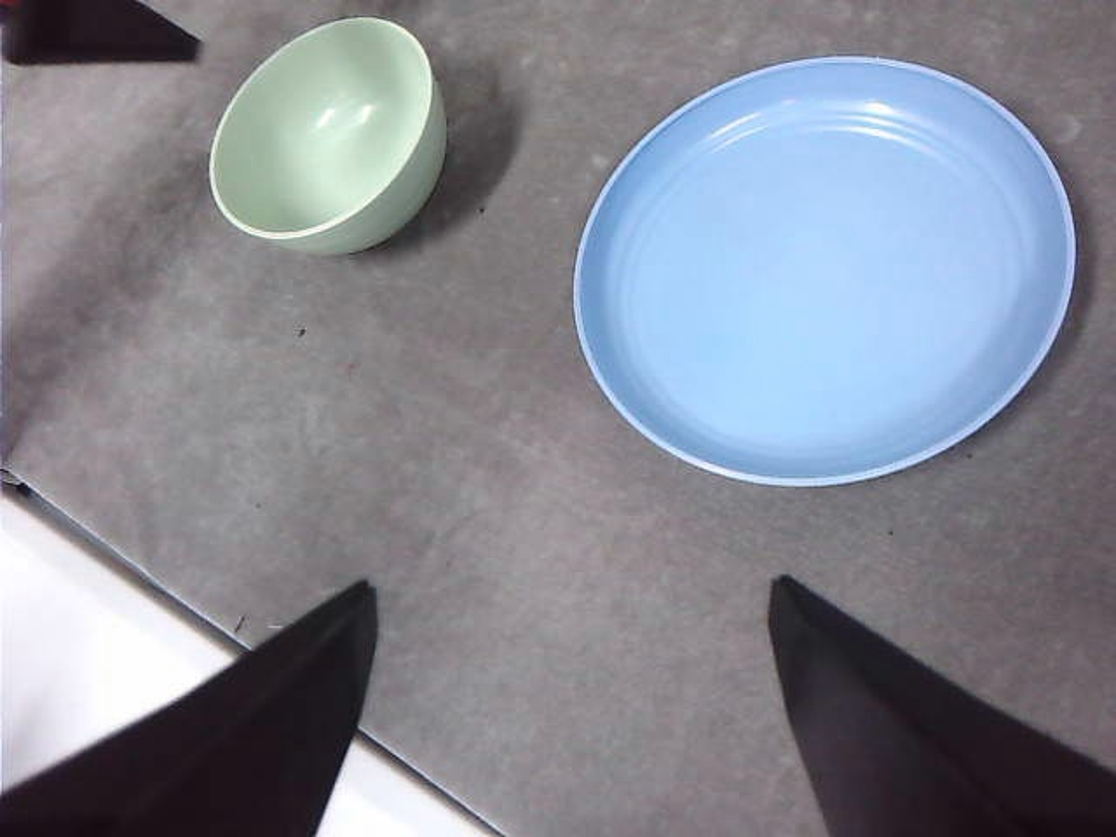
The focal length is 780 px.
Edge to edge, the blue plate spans 19.8 centimeters.
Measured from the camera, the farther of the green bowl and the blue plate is the green bowl.
